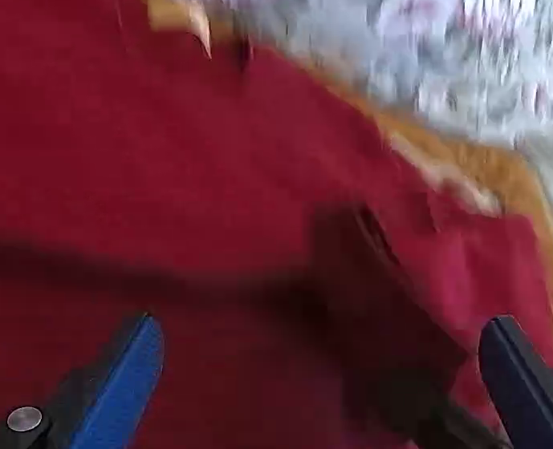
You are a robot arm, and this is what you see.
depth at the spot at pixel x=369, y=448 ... 19.9 cm.
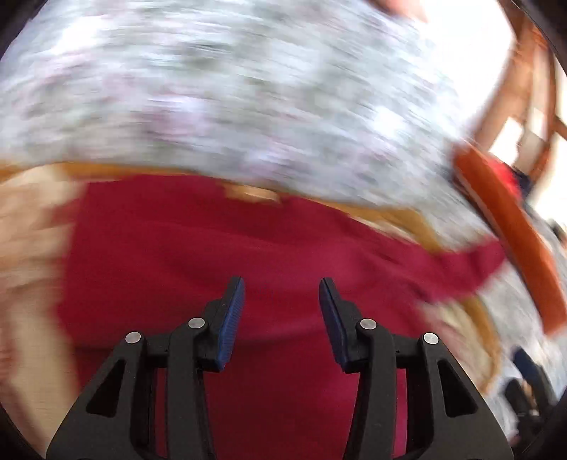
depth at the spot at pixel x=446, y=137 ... 45.9 cm.
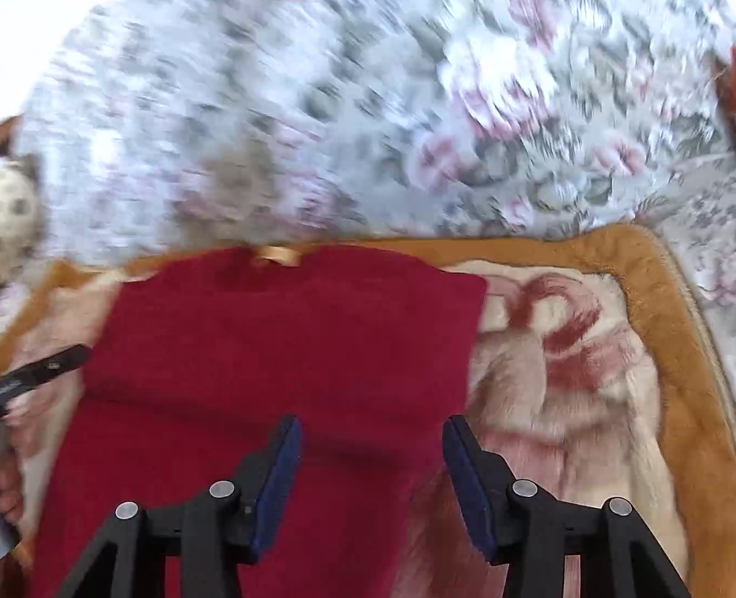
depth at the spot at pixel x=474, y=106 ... 28.8 cm.
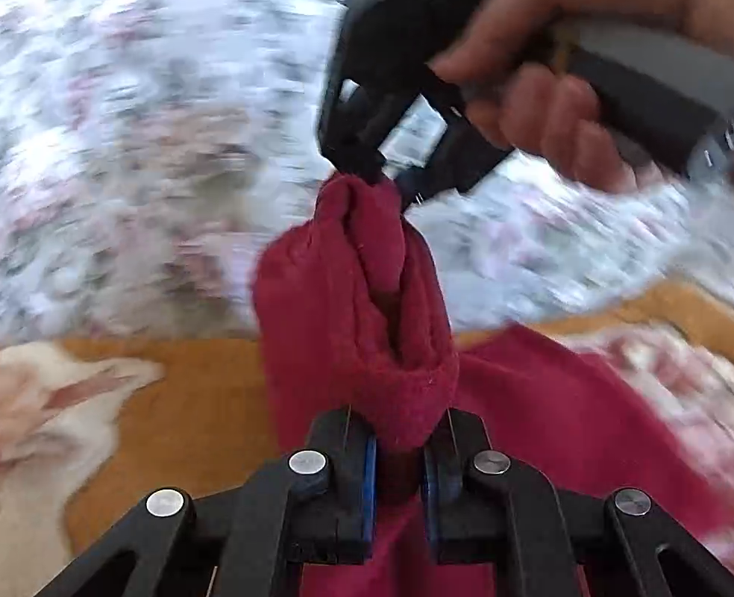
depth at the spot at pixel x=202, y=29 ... 44.2 cm.
